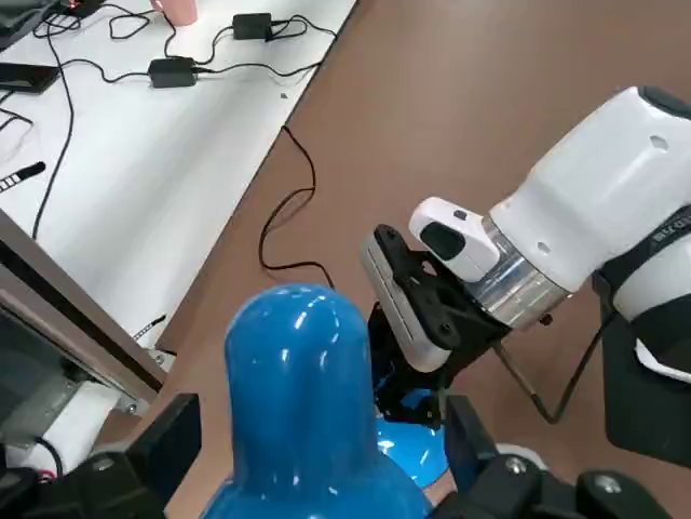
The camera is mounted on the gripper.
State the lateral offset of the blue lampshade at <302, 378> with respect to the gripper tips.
Left 6 millimeters
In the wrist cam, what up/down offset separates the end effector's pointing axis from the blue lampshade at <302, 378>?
Up 17 millimeters
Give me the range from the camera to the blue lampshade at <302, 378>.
135 millimeters
